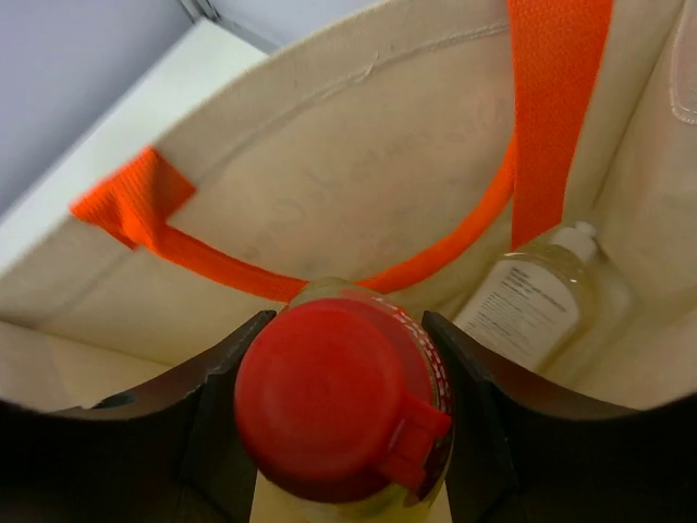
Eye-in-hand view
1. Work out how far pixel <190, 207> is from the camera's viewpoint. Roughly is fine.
Around 0.18 m.
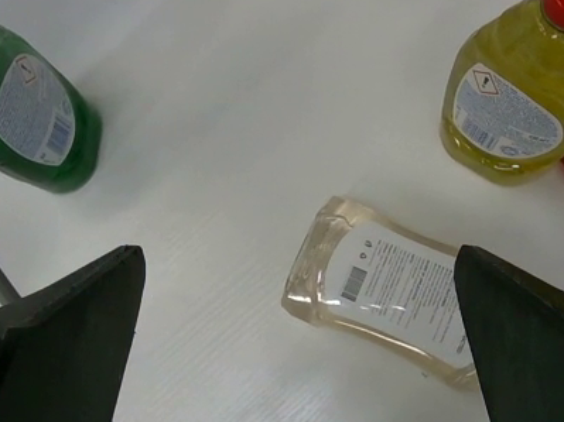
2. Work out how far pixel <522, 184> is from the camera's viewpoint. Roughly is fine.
Around 0.41 m.
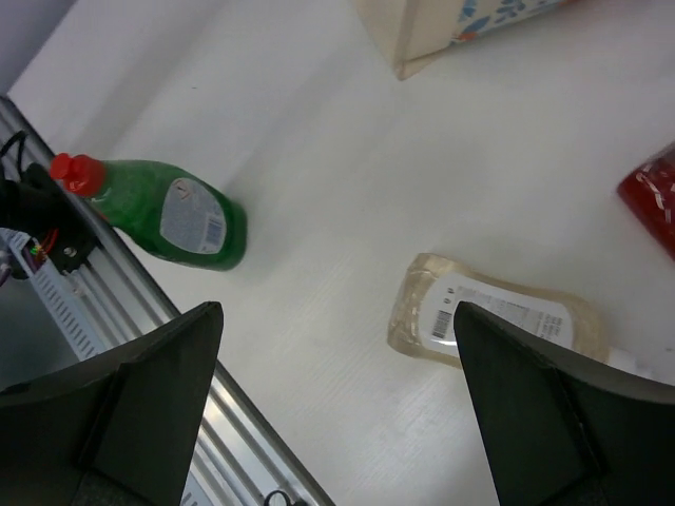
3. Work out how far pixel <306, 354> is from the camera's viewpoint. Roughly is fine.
Around 0.42 m.
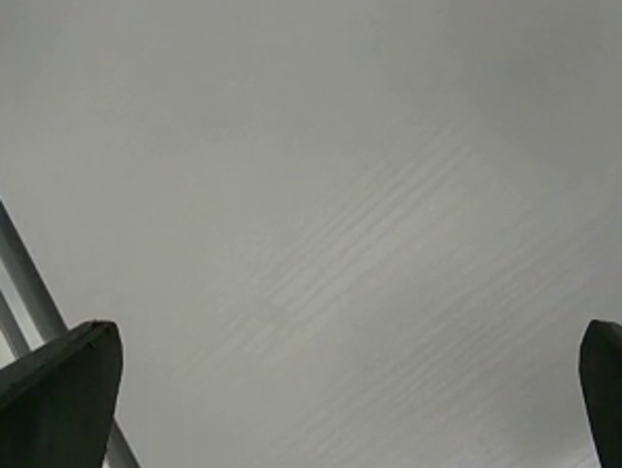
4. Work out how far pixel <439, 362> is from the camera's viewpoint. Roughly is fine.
Around 0.32 m.
